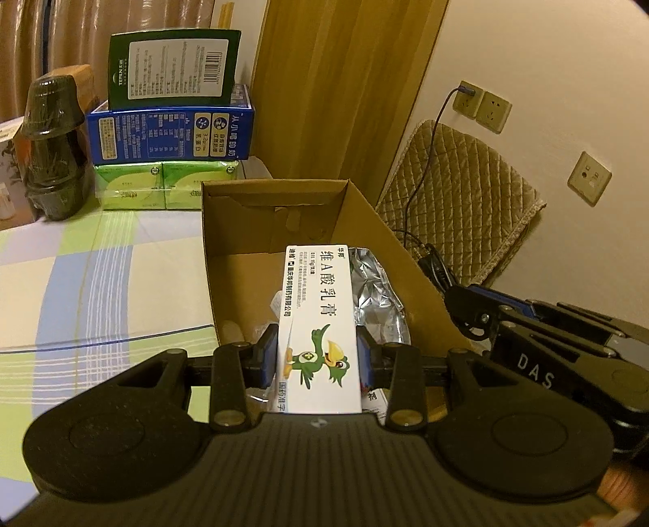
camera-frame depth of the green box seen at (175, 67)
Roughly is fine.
roughly 331 mm
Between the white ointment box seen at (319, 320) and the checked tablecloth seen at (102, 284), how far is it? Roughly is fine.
roughly 358 mm
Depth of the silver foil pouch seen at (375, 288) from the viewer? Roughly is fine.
roughly 330 mm
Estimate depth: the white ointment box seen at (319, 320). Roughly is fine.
roughly 142 mm
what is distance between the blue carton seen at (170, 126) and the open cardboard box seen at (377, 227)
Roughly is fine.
roughly 336 mm
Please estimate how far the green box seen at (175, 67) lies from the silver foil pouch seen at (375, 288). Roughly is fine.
roughly 403 mm
